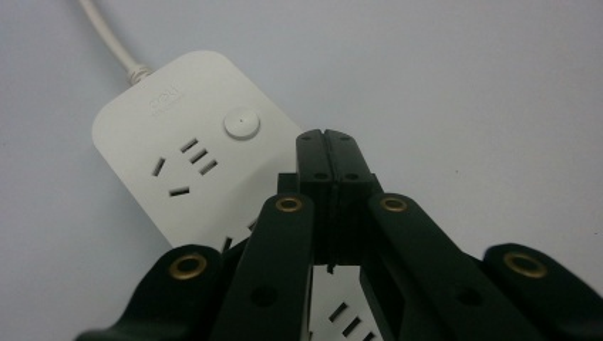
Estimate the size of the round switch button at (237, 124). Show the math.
Actual size ≈ 1.4 cm
Edges: (223, 124), (259, 124)
Apparent size = 259 - 223 = 36 px
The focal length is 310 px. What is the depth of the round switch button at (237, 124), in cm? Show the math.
Distance from the camera = focal length · actual size / apparent size = 310 · 1.4 / 36 = 12.1 cm
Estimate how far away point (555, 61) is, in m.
0.189
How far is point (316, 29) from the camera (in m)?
0.192
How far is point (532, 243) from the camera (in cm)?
14.7
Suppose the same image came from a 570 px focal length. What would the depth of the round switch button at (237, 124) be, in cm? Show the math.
Distance from the camera = focal length · actual size / apparent size = 570 · 1.4 / 36 = 22.2 cm
